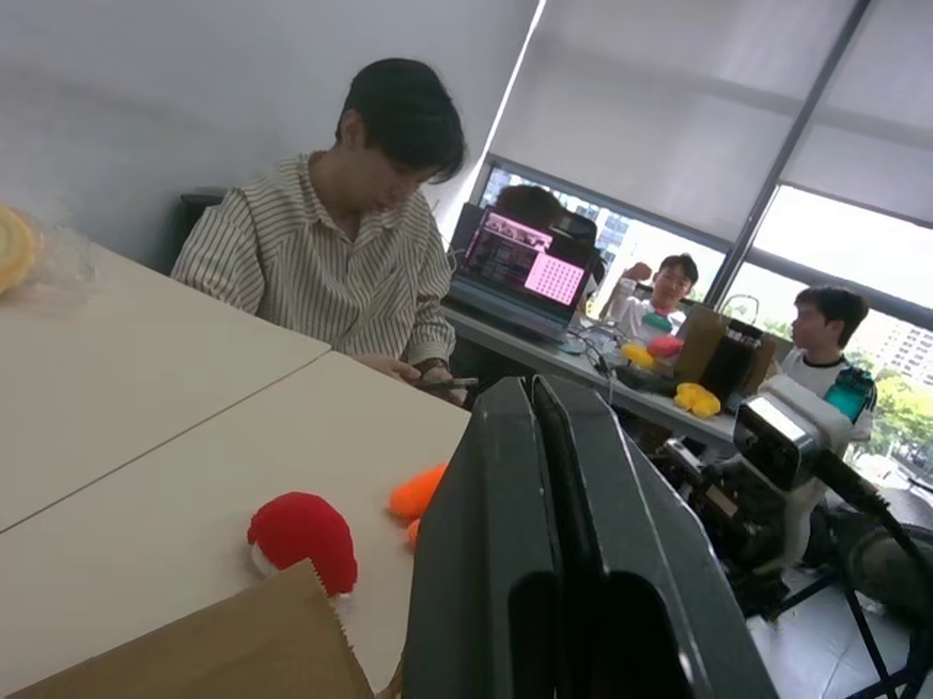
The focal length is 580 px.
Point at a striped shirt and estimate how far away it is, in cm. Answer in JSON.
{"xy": [267, 251], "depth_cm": 93.7}
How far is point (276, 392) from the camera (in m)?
0.588
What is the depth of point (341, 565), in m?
0.342
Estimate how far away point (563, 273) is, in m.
1.525
